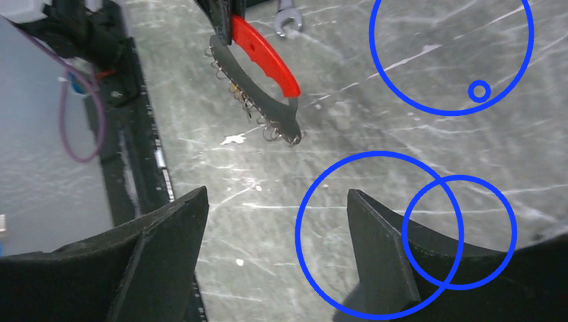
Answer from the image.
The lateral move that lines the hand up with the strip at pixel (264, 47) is 1.5 cm left.
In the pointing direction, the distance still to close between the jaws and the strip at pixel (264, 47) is 14.1 cm.
